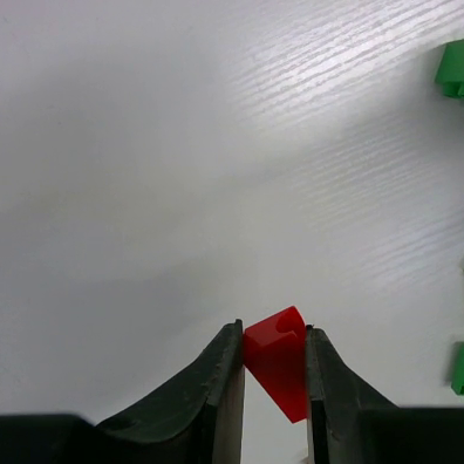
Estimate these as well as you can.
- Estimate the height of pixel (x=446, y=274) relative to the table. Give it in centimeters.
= 0.0
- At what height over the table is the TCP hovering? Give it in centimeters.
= 9.8
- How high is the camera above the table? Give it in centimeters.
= 22.9
